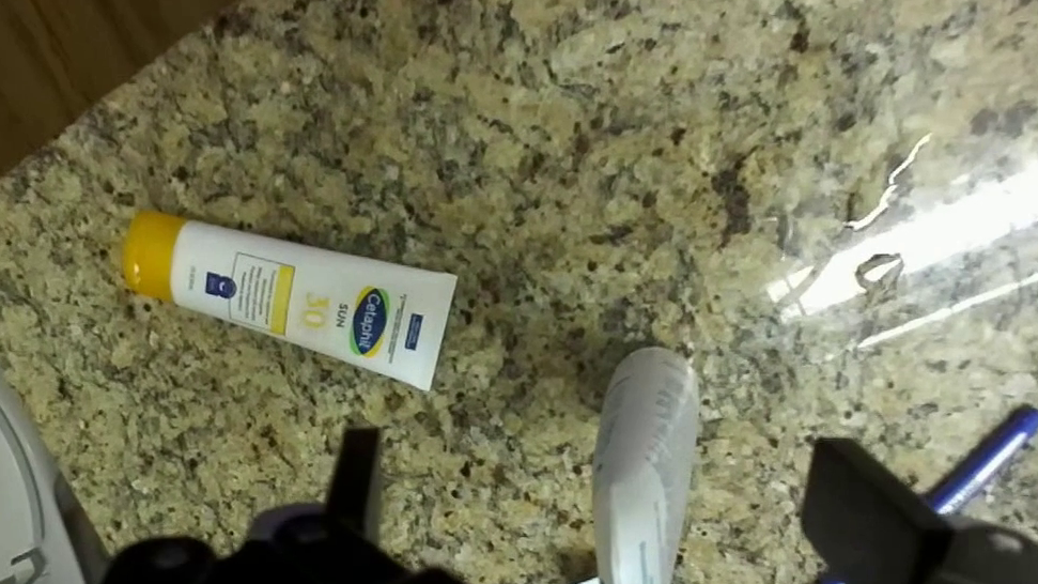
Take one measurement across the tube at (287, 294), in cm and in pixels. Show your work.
Physical size ~ 16.1 cm
Edge pixels: (123, 254), (442, 333)
Size in the image = sqrt((442 - 123)**2 + (333 - 254)**2) = 329 px
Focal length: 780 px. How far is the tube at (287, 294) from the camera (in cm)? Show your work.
Distance = focal length * physical size / size in the image = 780 * 16.1 / 329 = 38.2 cm
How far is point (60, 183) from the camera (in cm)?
42.1
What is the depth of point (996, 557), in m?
0.111
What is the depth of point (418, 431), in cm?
40.0
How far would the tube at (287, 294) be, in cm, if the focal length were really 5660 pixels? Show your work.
Distance = focal length * physical size / size in the image = 5660 * 16.1 / 329 = 277.0 cm
